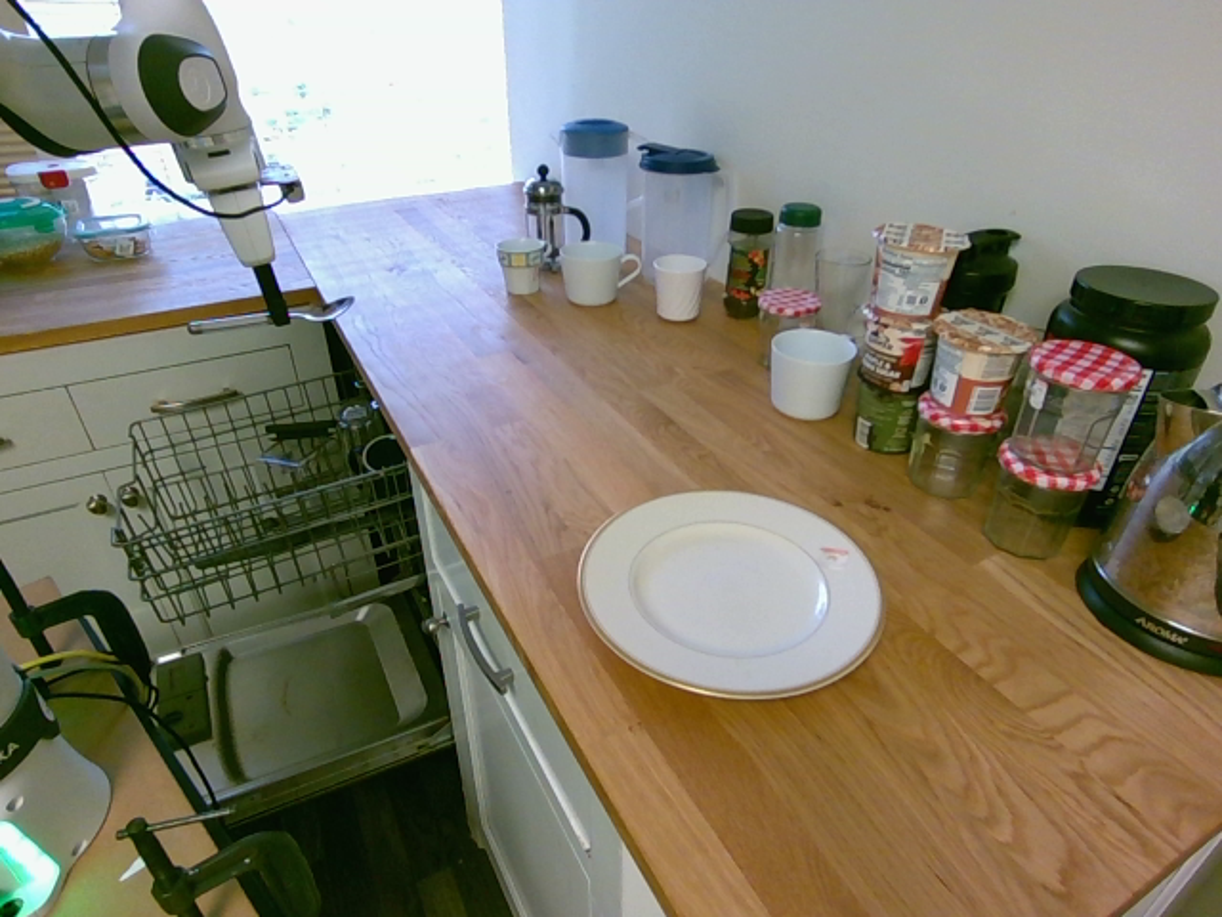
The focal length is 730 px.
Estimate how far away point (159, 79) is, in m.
0.650
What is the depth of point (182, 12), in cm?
70.1
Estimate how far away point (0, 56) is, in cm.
62.0
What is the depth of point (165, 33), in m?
0.667
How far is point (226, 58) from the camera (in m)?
0.751
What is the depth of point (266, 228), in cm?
77.1
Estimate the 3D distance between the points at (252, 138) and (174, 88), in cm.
13.0
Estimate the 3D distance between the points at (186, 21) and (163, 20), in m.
0.027
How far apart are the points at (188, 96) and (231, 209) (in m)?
0.111
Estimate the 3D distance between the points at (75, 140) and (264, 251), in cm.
18.0
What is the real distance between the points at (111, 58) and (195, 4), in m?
0.122
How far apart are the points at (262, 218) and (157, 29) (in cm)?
17.9
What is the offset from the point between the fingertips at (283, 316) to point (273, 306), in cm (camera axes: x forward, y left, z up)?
-2.2, 0.2, 0.7
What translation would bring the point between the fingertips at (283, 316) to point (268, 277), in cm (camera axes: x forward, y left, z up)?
-4.6, -0.3, 3.6
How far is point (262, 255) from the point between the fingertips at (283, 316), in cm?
14.4
